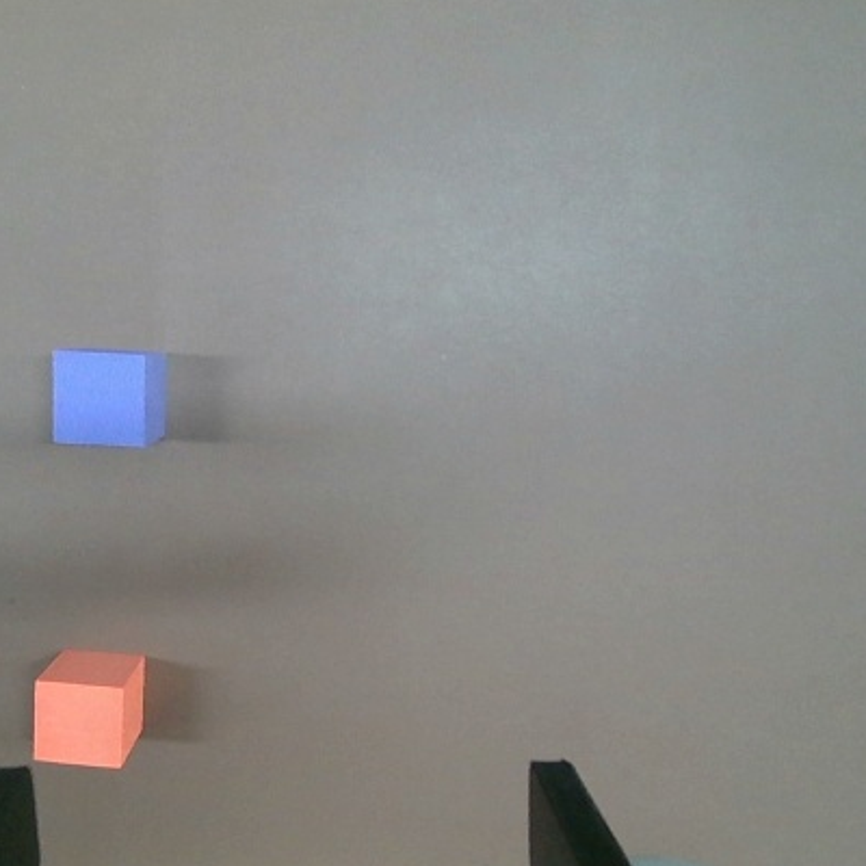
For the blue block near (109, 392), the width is 7.1 centimeters.
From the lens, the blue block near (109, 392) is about 53.1 centimeters away.
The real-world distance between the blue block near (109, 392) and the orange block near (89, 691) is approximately 20.5 centimeters.
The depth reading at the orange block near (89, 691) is 57.0 centimeters.
